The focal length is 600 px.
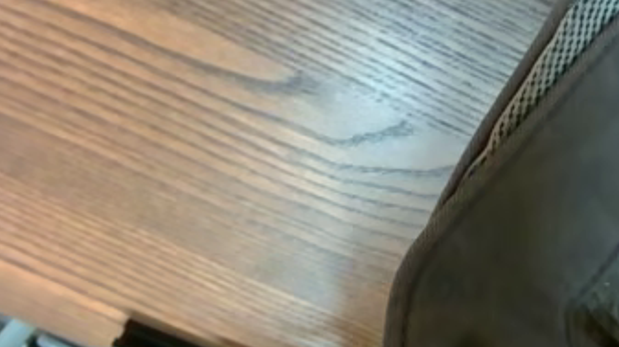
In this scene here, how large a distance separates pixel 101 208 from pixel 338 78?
150 millimetres

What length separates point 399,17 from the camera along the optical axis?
18.0 cm

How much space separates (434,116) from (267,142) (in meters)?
0.067

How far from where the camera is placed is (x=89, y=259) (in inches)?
13.03

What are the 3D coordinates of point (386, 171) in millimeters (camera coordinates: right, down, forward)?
(29, -1, 220)

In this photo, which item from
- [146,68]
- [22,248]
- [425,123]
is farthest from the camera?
[22,248]

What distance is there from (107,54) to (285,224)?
0.092 m

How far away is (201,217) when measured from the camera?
0.903 feet

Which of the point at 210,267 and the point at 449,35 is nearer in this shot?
the point at 449,35

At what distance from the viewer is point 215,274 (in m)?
0.301

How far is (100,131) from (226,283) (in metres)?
0.093

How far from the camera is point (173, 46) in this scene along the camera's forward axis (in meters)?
0.219

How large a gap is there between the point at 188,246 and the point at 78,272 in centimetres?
8.6

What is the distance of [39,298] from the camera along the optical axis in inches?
14.89

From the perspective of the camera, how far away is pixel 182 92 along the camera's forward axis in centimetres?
23.1

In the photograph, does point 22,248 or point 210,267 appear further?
point 22,248

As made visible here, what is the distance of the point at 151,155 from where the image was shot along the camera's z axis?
260mm

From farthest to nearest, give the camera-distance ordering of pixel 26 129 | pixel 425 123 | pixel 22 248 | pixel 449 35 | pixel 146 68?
pixel 22 248
pixel 26 129
pixel 146 68
pixel 425 123
pixel 449 35

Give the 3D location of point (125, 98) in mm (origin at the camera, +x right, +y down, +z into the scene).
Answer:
(-67, -28, 244)

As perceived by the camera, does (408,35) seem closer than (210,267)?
Yes

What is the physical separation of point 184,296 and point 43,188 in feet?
0.274

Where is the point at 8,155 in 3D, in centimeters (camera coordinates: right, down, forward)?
(-13.2, -0.7, 29.4)

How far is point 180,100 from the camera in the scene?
0.235 meters
